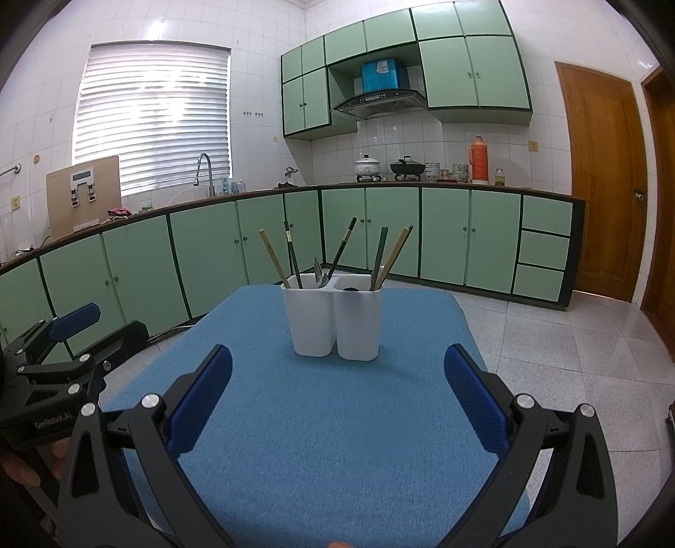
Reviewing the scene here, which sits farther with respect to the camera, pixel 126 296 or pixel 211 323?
pixel 126 296

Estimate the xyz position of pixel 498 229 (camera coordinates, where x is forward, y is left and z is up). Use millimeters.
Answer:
(1443, -1038, 307)

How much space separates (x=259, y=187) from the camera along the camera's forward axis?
7.502 feet

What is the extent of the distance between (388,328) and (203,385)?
1.405ft

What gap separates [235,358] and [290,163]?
2534mm

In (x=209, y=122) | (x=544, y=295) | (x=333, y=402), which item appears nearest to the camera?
(x=333, y=402)

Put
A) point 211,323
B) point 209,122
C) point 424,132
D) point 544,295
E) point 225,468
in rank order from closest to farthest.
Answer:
point 225,468 → point 211,323 → point 544,295 → point 209,122 → point 424,132

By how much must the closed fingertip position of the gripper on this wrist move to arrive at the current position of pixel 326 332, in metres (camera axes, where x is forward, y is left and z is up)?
(0.270, 0.020, -0.050)

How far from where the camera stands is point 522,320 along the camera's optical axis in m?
1.287

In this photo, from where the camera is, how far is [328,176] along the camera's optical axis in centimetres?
273.4

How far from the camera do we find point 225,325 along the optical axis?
51.4cm

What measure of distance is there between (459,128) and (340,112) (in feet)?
3.569

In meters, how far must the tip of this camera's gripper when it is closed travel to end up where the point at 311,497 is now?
0.188

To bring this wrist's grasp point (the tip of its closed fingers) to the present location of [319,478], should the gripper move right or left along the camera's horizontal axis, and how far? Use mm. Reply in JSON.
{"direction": "left", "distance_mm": 21}

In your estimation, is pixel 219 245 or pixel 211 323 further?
pixel 219 245

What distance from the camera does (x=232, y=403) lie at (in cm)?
30.6

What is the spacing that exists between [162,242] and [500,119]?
248.6 cm

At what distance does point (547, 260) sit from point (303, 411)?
1.727m

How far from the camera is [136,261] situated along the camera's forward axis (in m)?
1.118

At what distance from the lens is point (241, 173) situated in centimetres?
210.2

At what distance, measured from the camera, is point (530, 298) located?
1.421 m

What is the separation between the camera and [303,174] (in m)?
2.699

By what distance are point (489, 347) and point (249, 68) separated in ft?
9.818

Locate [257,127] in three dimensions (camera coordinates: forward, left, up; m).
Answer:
(2.108, 0.786, 1.433)

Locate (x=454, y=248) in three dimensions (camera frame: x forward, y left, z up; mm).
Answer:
(1676, -807, 196)

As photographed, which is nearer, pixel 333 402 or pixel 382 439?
pixel 382 439

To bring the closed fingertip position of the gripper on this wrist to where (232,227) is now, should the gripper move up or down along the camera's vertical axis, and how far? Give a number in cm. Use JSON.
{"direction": "up", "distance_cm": 36.4}
